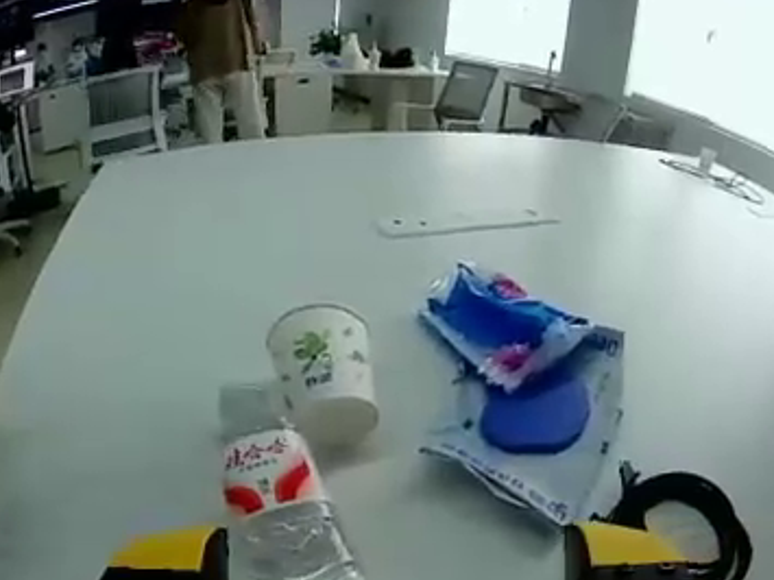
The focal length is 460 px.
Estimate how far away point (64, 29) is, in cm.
365.3
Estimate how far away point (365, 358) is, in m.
0.296
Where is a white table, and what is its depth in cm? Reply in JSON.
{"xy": [188, 247], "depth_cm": 51.1}
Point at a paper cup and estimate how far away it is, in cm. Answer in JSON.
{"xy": [323, 371], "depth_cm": 27.3}
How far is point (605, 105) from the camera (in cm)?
153.1
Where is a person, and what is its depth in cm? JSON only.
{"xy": [219, 40], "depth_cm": 202.6}
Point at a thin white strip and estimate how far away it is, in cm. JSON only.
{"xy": [465, 221], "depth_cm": 62.6}
